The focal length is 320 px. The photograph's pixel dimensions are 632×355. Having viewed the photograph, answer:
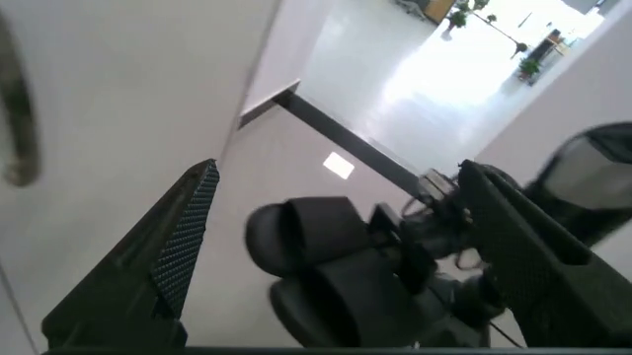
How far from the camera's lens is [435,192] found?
351mm
